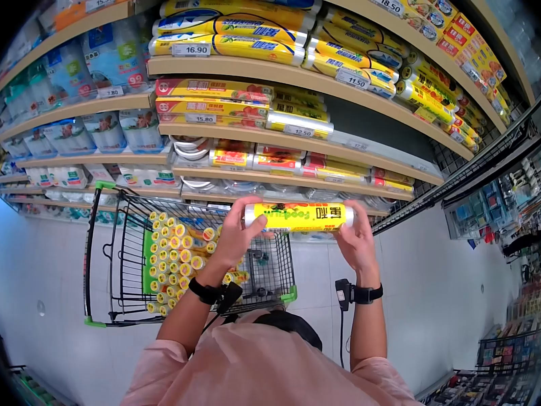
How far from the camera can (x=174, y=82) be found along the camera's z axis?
0.438 meters

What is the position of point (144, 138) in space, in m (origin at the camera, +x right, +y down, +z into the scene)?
(-0.444, -0.230, 0.616)

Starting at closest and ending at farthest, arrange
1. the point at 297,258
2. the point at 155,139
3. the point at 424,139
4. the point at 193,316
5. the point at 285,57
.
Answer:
the point at 193,316, the point at 285,57, the point at 155,139, the point at 424,139, the point at 297,258

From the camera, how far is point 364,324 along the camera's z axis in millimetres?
353

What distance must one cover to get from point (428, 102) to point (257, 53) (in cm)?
48.8

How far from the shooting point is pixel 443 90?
398 millimetres

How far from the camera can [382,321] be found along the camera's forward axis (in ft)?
1.143

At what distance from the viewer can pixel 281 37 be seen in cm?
35.0

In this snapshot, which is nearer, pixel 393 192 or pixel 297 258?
pixel 393 192

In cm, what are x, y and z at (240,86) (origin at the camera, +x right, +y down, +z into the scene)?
(-7.9, -29.6, 47.3)

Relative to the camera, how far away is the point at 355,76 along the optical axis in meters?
0.411

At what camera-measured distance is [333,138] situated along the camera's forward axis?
626 millimetres

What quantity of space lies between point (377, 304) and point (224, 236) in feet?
1.131

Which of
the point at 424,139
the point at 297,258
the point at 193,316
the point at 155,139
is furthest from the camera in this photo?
the point at 297,258

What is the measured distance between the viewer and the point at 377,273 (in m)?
0.371

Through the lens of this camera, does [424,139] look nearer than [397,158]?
No

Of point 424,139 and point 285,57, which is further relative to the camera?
point 424,139

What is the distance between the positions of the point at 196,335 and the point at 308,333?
33.4 centimetres

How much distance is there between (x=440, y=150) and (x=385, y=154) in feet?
1.642

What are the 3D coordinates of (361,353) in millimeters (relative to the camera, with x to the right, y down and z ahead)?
(192, 325, 334)

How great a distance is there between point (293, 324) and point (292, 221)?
13.57 inches

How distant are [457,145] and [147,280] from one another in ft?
4.455

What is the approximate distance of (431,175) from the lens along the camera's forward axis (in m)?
0.738
